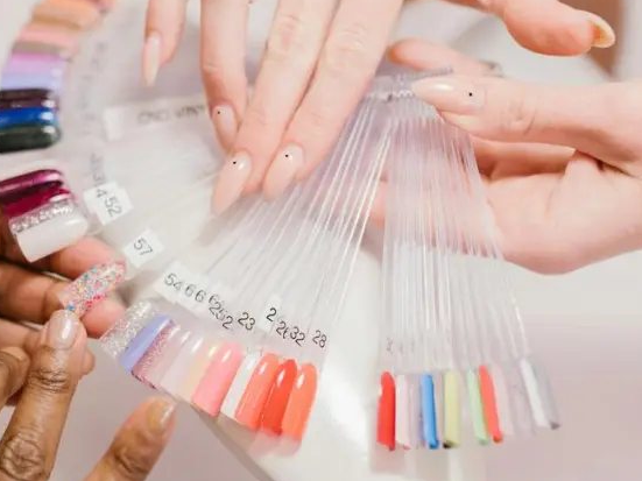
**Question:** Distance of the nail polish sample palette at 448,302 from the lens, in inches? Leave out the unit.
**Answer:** 17

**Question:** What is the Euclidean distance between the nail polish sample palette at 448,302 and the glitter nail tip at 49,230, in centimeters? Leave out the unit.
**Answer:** 14

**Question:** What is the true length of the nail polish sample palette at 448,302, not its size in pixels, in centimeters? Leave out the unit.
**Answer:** 12

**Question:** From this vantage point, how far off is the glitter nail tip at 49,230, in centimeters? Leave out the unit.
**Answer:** 43

